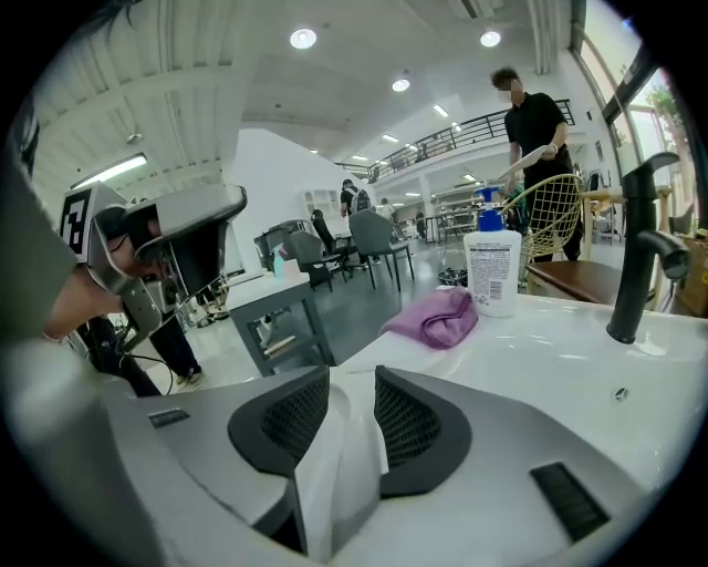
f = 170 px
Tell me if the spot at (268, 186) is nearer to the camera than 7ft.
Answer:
No
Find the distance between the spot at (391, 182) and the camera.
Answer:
18.1ft
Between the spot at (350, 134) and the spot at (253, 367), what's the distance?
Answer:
26.8ft
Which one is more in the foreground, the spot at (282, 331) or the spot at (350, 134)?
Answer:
The spot at (282, 331)
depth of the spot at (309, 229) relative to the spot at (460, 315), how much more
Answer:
7.6ft
